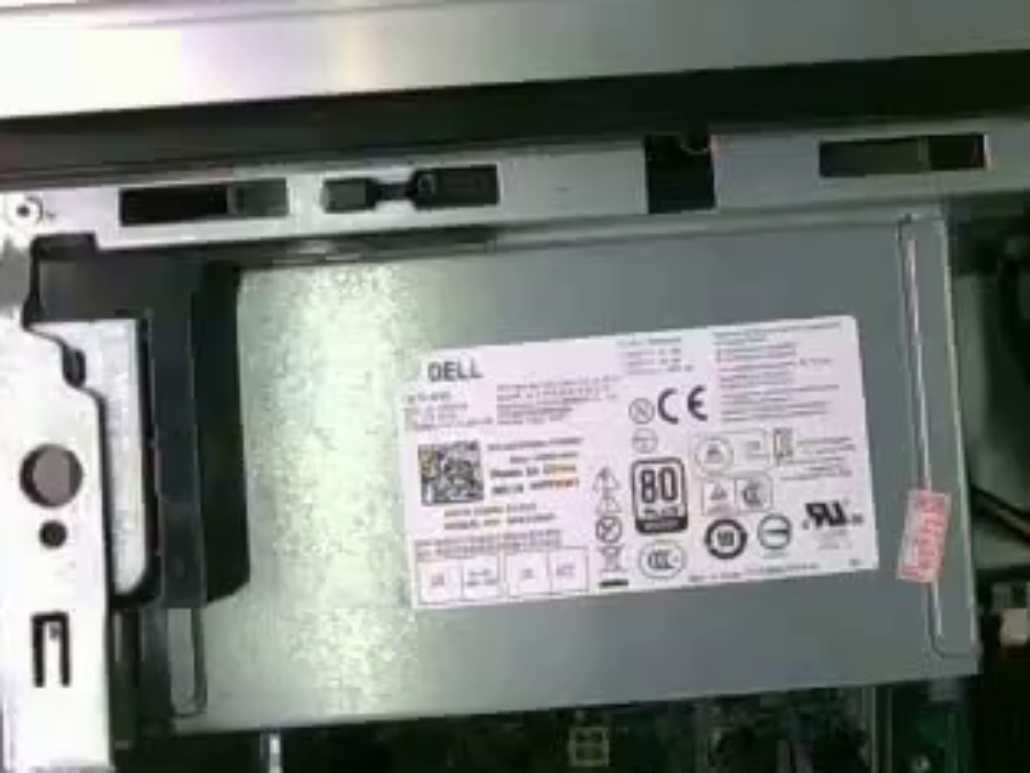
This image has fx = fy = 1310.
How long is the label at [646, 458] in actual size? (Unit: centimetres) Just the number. 7.7
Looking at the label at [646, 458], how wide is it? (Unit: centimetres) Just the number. 4.2
